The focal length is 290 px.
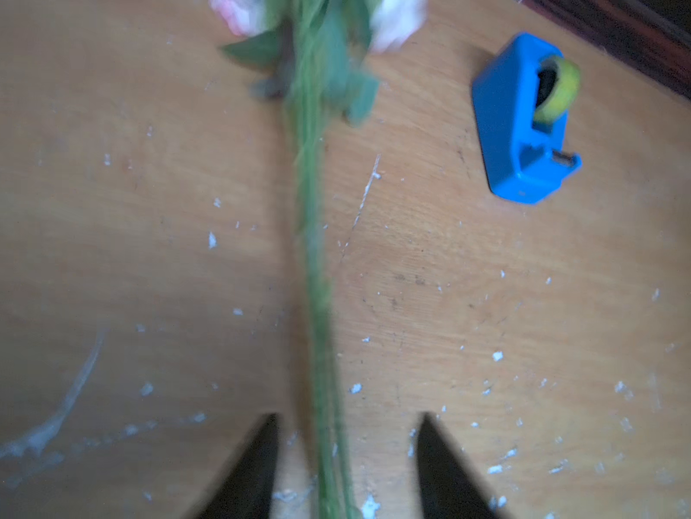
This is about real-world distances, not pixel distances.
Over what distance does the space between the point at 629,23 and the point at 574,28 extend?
6.9 cm

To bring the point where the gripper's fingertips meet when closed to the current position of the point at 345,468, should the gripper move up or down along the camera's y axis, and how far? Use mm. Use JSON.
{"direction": "down", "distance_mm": 47}

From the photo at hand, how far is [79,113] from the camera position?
15.0 cm

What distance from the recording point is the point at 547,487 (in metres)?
0.18

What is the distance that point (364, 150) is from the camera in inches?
8.12

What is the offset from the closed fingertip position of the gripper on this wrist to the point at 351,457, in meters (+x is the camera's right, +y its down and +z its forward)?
(0.004, 0.044, 0.053)

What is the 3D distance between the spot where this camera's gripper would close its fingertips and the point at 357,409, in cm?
6.6

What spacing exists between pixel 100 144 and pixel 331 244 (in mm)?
132

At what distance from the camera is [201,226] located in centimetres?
15.5

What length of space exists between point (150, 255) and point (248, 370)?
0.237ft

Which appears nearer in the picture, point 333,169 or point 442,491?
point 442,491

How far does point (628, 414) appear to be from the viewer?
22.0 cm

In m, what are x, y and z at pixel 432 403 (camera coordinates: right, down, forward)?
(0.051, 0.079, 0.171)

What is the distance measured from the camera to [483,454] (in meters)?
0.17

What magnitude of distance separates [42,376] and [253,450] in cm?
10.6

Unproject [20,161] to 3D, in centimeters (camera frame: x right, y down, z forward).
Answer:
(-15.5, -4.4, 13.6)

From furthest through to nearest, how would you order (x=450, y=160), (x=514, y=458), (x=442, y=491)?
1. (x=450, y=160)
2. (x=514, y=458)
3. (x=442, y=491)

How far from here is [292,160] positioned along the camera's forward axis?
18.5cm

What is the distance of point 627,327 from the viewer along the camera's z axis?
0.25 metres

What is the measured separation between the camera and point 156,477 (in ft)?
0.40

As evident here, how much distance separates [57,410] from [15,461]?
18 mm

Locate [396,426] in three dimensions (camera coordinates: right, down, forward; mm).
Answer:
(28, 86, 160)

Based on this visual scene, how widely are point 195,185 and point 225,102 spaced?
57 millimetres

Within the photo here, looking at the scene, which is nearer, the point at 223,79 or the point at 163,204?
the point at 163,204

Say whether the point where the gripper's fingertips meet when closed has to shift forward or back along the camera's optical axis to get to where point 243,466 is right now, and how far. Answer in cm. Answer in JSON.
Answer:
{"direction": "back", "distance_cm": 1.7}

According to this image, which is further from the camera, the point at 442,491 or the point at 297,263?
the point at 297,263

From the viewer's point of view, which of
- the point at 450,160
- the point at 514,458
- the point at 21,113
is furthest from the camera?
the point at 450,160
